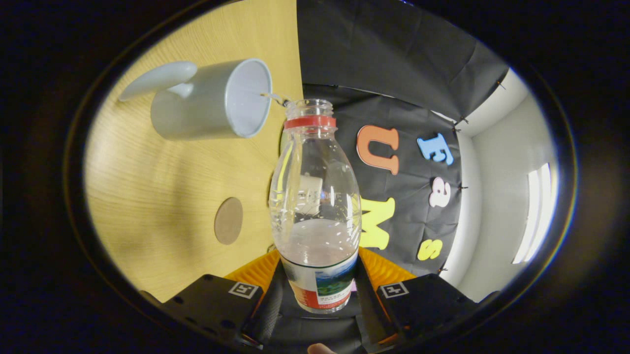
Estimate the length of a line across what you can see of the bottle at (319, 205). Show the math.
Actual size ≈ 5.9 cm
Endpoints: (269, 210), (360, 202)
Apparent size = √((360 − 269)² + (210 − 202)²) = 91 px
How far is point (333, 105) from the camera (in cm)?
90.7
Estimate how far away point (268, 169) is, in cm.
47.5
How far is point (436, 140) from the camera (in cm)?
101.0
